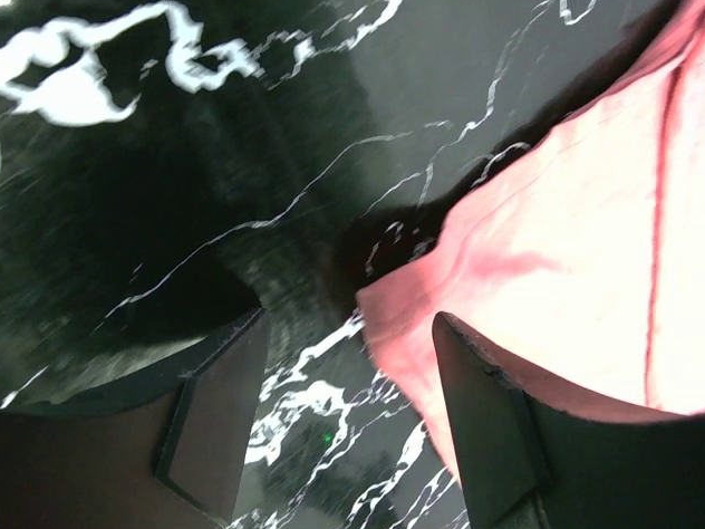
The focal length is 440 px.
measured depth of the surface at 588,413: 6.8 centimetres.
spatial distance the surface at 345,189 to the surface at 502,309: 11.4 centimetres.
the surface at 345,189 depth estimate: 15.0 centimetres.
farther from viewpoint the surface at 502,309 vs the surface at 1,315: The surface at 502,309.
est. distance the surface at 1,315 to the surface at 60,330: 1.4 centimetres.
